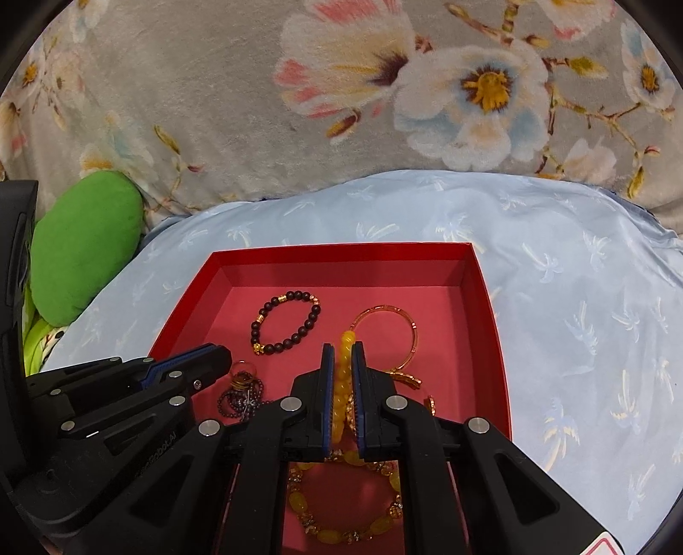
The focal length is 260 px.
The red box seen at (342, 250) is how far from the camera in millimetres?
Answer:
216 millimeters
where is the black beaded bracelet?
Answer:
in the red tray
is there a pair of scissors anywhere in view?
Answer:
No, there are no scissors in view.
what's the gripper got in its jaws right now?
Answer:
It has a yellow beaded bracelet between its jaws.
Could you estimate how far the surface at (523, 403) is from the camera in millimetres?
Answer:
137 millimeters
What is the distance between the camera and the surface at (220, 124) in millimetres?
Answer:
300 millimeters
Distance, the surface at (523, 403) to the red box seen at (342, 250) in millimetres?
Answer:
183 millimeters
